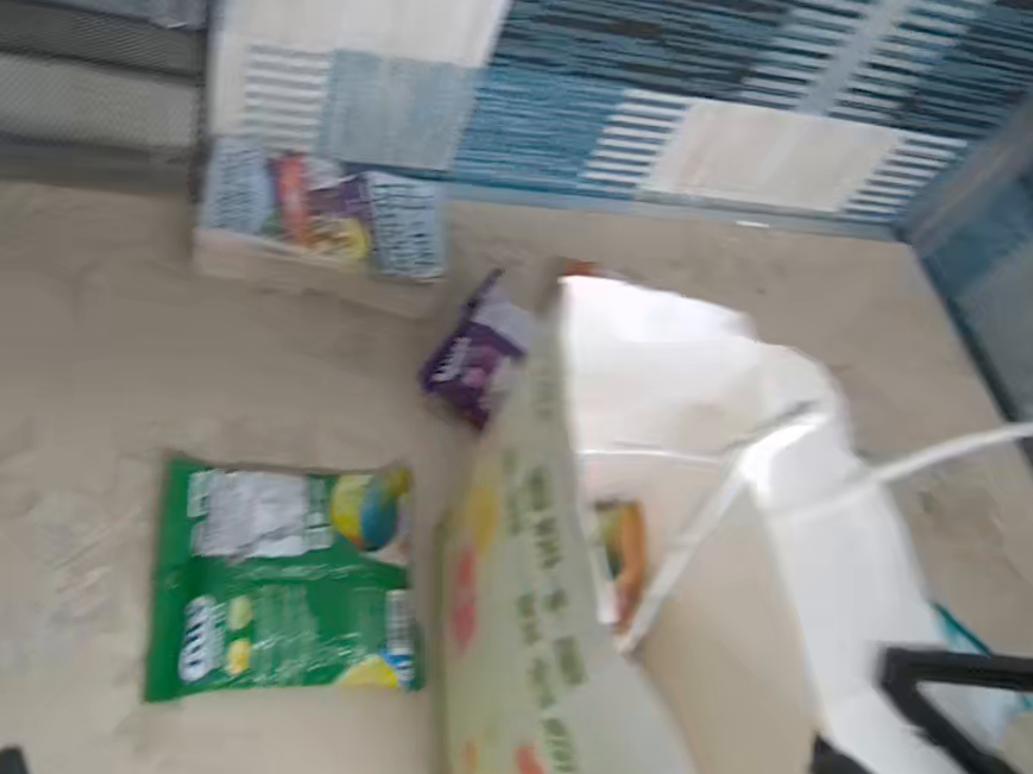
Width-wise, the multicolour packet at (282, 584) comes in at 15.7 cm.
